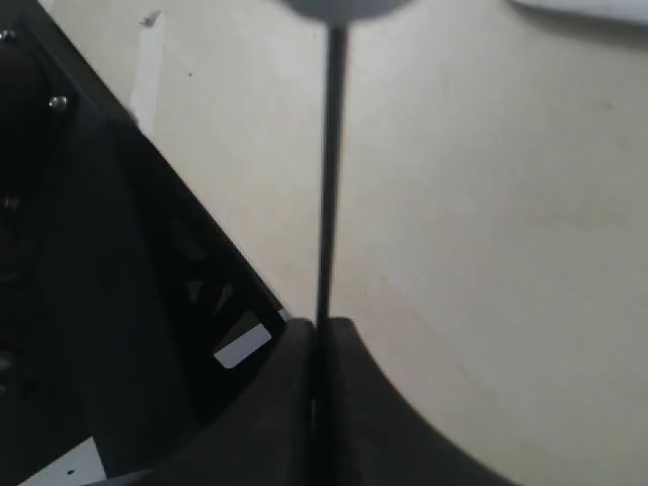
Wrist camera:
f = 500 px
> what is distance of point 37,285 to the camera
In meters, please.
0.304 m
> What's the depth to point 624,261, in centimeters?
15.0 cm
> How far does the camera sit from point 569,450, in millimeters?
155 mm
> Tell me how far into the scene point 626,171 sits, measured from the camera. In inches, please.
5.9 in
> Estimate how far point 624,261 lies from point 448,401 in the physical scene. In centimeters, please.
7.3 cm
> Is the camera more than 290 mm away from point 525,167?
No
